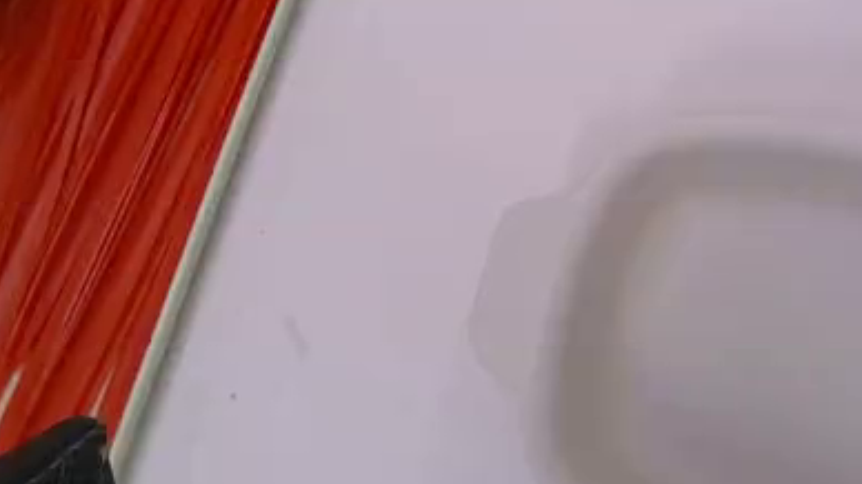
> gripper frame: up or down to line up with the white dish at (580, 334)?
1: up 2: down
2
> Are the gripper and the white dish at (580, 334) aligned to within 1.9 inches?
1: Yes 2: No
2
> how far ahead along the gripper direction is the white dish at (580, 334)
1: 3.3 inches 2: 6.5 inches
2
